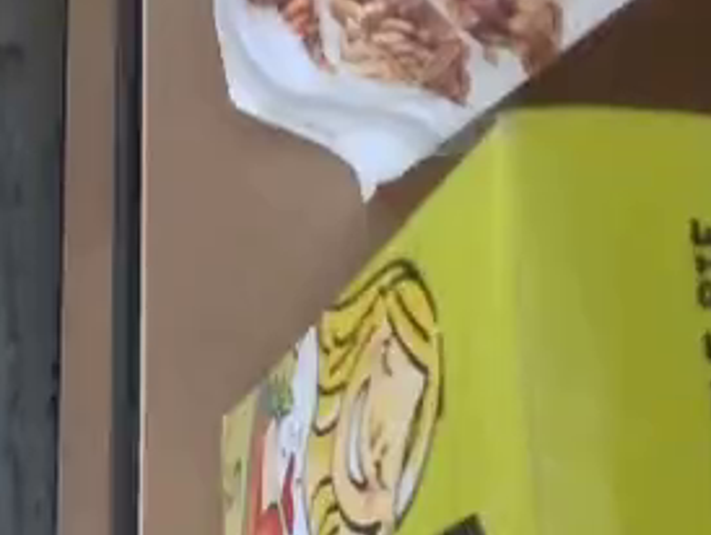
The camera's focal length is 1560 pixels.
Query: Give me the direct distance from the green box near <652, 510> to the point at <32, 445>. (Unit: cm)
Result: around 89.6cm
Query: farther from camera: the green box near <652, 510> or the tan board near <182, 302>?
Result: the tan board
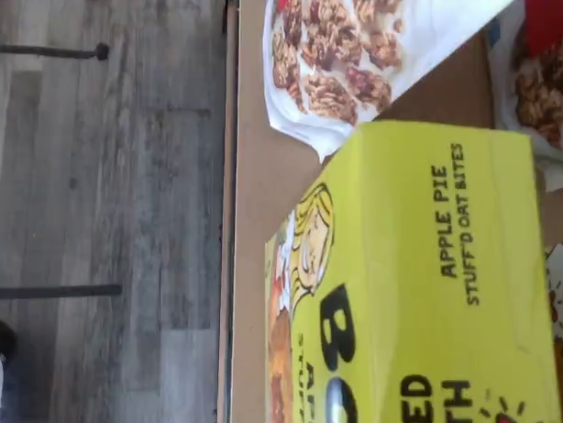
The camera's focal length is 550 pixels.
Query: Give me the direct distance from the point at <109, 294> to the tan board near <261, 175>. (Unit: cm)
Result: around 74.8cm
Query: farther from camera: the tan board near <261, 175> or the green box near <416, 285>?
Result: the tan board
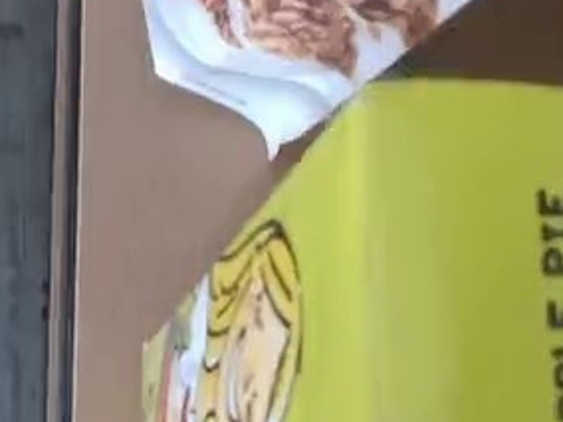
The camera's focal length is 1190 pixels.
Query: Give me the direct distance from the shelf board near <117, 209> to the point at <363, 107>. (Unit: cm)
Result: around 15.6cm
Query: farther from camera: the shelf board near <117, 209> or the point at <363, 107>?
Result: the shelf board near <117, 209>
